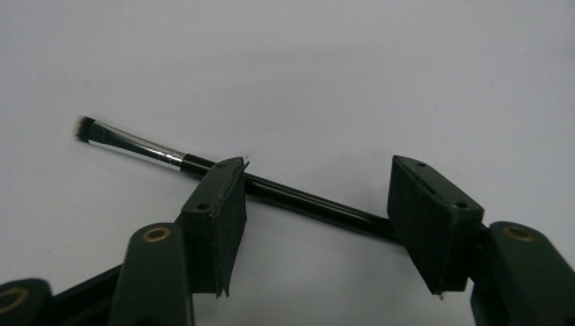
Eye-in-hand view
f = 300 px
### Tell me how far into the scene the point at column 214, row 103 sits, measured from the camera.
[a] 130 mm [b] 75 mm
[a]

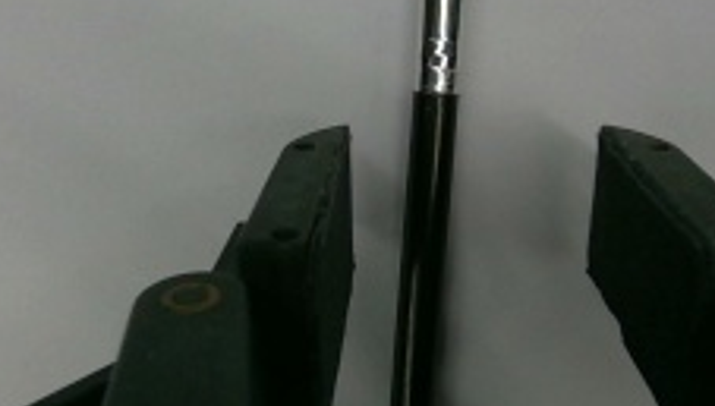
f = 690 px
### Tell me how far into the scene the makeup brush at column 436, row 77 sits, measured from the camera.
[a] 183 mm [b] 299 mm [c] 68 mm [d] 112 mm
[d]

